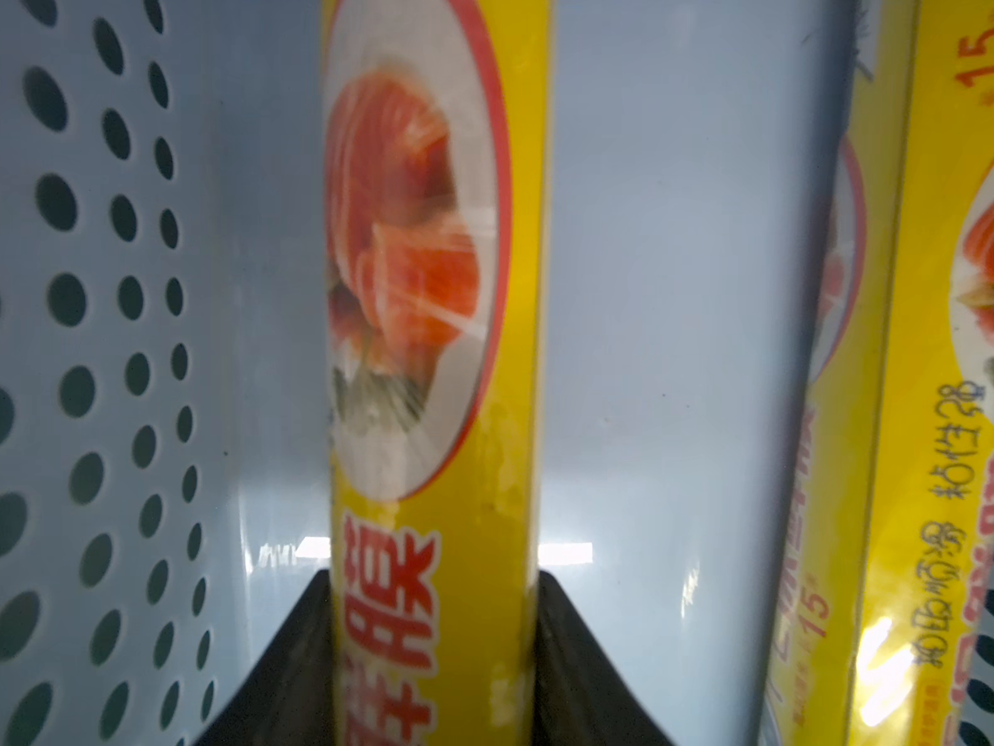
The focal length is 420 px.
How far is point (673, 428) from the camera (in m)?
0.135
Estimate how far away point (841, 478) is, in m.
0.114
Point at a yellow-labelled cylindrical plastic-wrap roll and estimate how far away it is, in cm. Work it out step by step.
Position in the image: (443, 361)
Edges: (328, 370), (537, 370)
Size in pixels = 537 - 328 = 209 px
Physical size ≈ 3.5 cm
Distance = focal length * physical size / size in pixels = 420 * 3.5 / 209 = 7.0 cm
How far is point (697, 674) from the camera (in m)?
0.149
